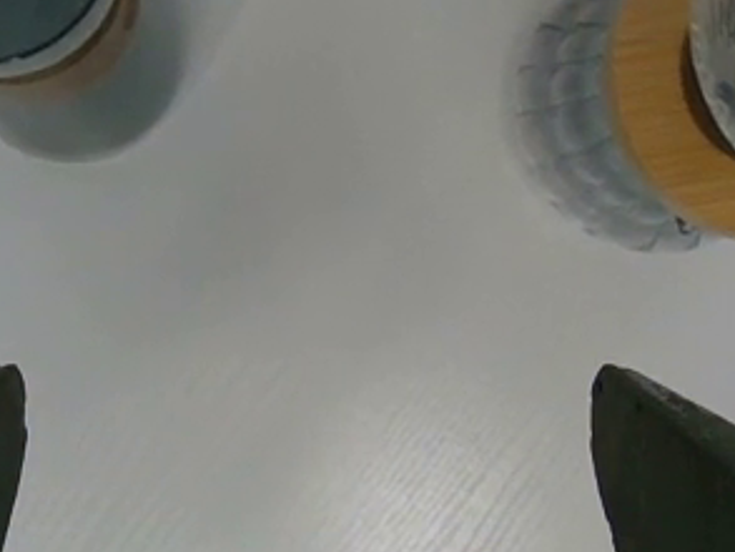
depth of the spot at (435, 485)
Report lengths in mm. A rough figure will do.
385
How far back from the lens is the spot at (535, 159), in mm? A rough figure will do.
383
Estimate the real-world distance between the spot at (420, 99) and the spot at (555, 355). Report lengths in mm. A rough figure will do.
114
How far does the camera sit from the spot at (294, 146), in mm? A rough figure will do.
384
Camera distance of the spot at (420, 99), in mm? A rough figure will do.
388
